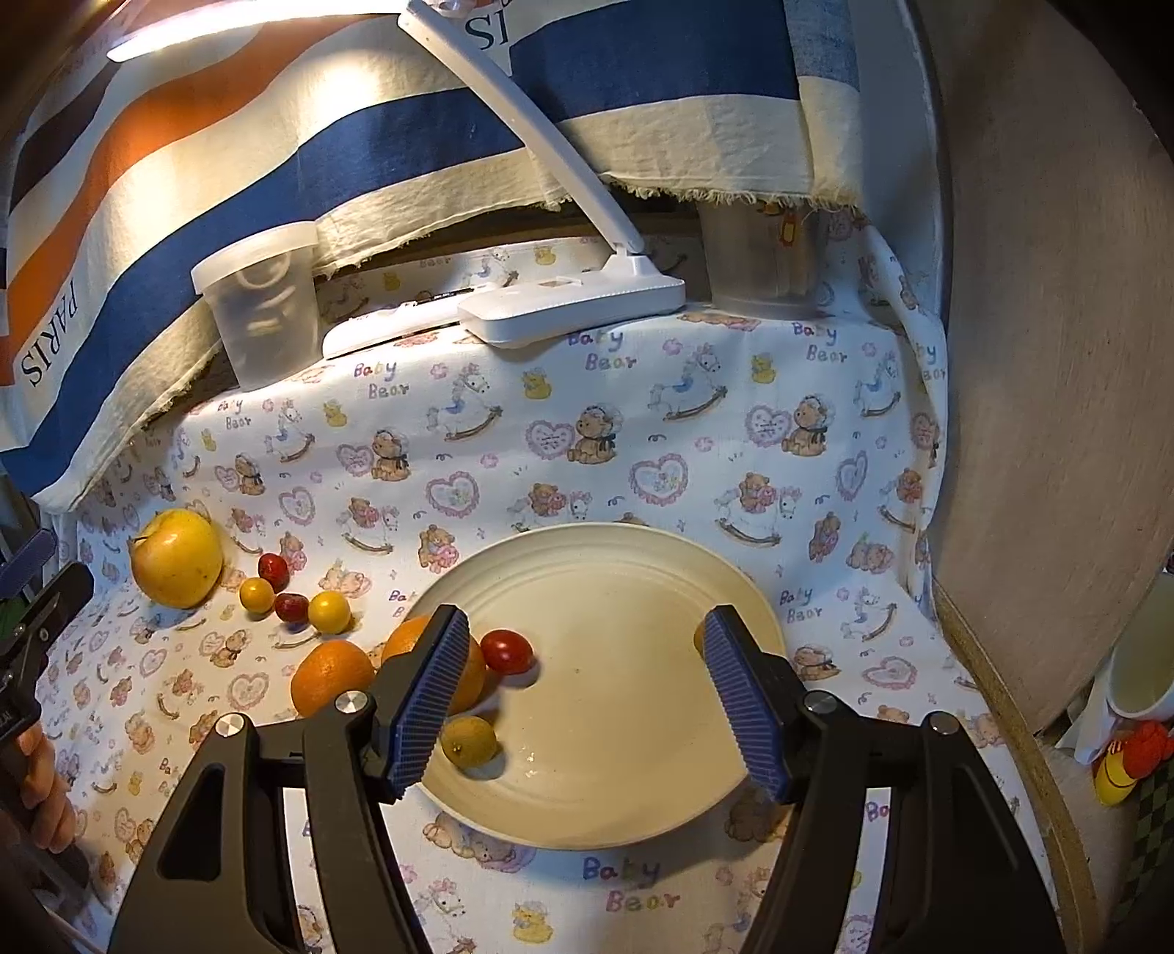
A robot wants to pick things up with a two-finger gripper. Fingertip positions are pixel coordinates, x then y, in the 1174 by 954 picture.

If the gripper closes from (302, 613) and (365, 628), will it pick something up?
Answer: No

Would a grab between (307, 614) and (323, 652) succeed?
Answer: No

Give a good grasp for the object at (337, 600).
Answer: [[319, 658], [345, 584]]

